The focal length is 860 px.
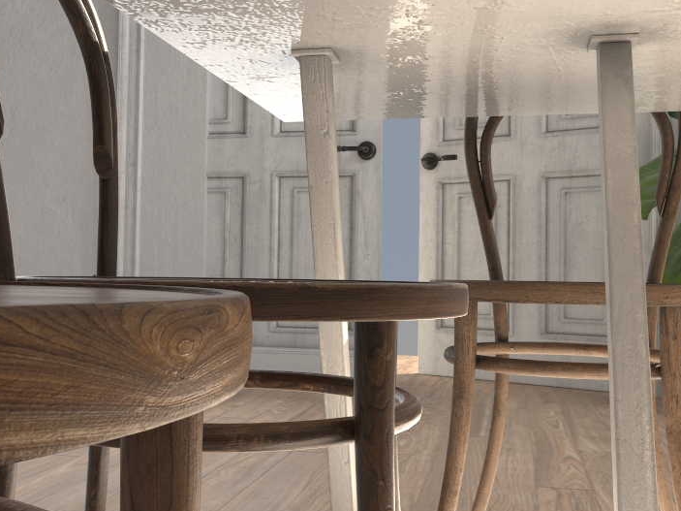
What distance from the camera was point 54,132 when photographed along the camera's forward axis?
3.94 m

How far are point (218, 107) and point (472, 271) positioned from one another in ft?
4.46

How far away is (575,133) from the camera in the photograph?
3.61 m

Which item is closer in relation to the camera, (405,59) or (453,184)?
(405,59)

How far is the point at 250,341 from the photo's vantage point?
28cm

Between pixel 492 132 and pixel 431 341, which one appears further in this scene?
pixel 431 341

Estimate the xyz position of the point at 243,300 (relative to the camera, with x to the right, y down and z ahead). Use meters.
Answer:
(-0.03, 0.01, 0.26)

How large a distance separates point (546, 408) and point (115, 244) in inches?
91.9

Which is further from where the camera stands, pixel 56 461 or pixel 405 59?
pixel 56 461

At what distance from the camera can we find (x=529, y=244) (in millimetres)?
3722

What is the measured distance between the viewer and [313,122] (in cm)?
115

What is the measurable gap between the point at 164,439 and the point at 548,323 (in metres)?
3.49

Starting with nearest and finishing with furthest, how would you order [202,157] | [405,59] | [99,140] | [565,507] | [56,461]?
[99,140] → [405,59] → [565,507] → [56,461] → [202,157]

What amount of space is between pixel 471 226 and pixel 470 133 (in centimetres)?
229

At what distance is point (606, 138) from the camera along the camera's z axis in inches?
39.6

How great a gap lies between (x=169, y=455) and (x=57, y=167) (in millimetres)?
3840

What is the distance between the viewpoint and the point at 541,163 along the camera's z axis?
3698 millimetres

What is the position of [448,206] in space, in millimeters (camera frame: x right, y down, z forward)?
(496, -227, 3963)

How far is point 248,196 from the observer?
3774 millimetres

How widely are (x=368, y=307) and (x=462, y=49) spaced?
0.56 metres

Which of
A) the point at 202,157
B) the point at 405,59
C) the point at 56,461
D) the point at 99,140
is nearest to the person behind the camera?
the point at 99,140

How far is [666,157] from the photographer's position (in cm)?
153

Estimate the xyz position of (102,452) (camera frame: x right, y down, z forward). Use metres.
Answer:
(-0.27, 0.22, 0.97)
